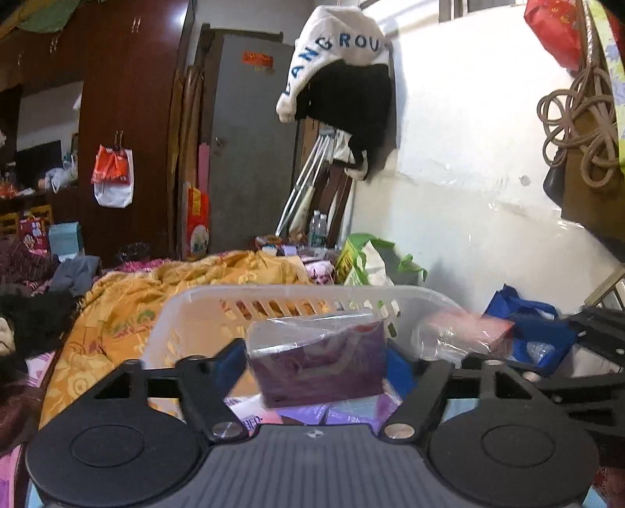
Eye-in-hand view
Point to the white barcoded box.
This photo doesn't show any white barcoded box.
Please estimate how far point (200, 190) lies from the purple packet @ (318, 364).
That's roughly 252.4 cm.
